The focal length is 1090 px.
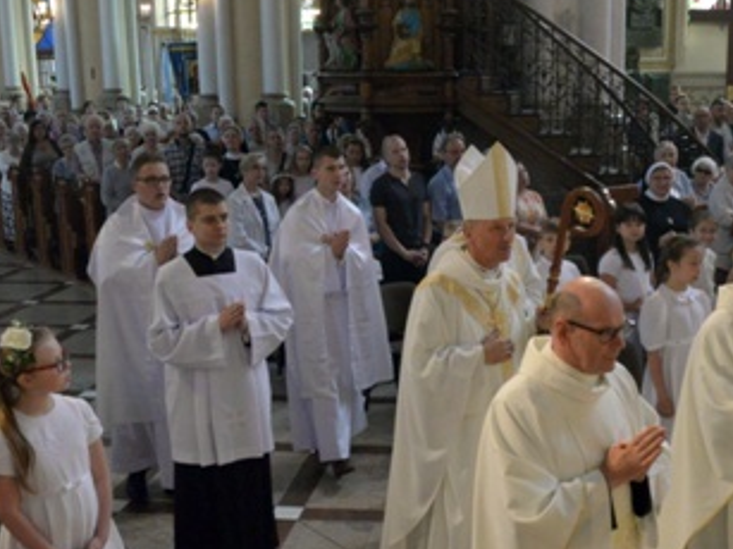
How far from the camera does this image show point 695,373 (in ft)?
12.6

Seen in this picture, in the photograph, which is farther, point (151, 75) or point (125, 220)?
point (151, 75)

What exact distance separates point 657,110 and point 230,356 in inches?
277

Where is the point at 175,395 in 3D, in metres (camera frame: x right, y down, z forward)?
(-0.86, 0.55, 5.02)

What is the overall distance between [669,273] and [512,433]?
3.35 meters

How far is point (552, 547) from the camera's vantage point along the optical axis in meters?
2.80

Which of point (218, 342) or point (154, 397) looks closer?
point (218, 342)

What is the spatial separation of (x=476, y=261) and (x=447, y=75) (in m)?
7.32

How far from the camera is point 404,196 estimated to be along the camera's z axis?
28.9 feet

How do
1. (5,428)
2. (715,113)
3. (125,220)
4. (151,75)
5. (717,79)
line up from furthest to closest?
(151,75)
(717,79)
(715,113)
(125,220)
(5,428)

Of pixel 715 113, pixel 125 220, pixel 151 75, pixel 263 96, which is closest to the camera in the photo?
pixel 125 220

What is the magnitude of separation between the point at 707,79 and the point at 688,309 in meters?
17.4

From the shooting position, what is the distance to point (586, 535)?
282cm

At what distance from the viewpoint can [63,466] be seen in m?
3.89

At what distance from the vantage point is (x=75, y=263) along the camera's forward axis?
41.5ft

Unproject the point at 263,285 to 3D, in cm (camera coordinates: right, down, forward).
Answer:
(-49, 5, 527)

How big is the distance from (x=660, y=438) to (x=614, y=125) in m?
8.76

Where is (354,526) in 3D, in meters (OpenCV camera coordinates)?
(-0.06, 1.39, 5.96)

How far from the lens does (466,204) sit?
4.52 m

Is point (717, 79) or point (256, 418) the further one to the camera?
point (717, 79)

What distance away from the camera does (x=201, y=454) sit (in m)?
4.99

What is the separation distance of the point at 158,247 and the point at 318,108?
22.2ft

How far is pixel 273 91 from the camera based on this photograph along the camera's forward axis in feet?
53.9
